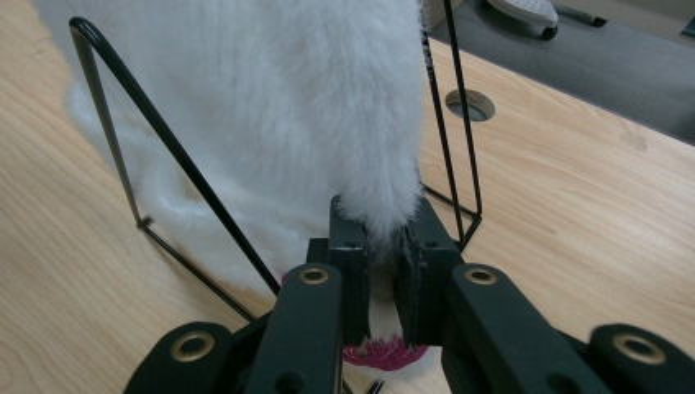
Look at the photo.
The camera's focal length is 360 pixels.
Prompt: I'm checking: point <438, 243> further than 2 inches from the camera?
a) No
b) Yes
Response: b

Prompt: From this vantage point, how far off is point <561, 110>?
a) 30.4 inches
b) 13.9 inches
Response: b

Prompt: Camera distance of point <645, 30>?
a) 185.0 inches
b) 40.2 inches
c) 18.8 inches
d) 86.3 inches
Response: b

Prompt: how far is point <645, 30> from point <549, 63> in real life
a) 17.0 inches
b) 28.6 inches
Response: a

Prompt: point <522, 196> further from lens than point <549, 63>
a) Yes
b) No
Response: b

Prompt: Checking: how far is point <387, 92> from my camera right now?
a) 3.2 inches
b) 5.0 inches
c) 7.7 inches
d) 2.1 inches
Response: a

